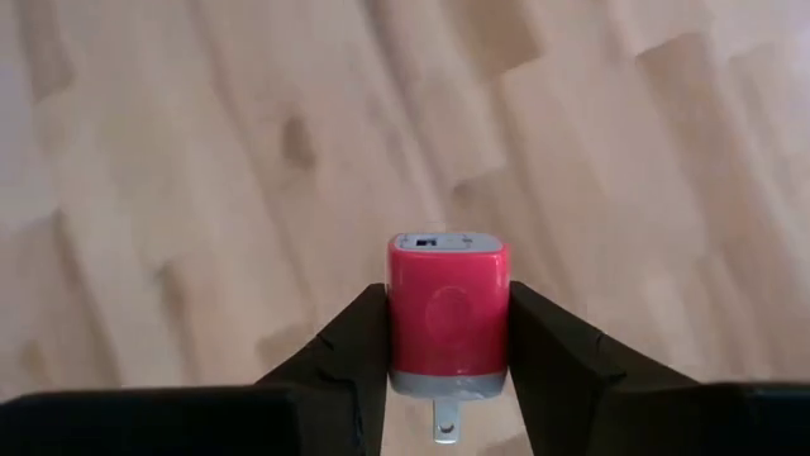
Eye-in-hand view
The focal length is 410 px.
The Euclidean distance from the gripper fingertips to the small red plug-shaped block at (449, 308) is 0.019 m.
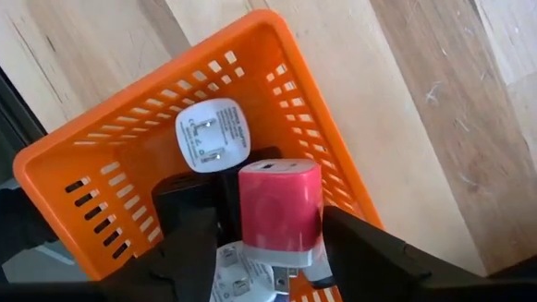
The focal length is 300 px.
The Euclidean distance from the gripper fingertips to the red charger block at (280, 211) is 0.010 m.
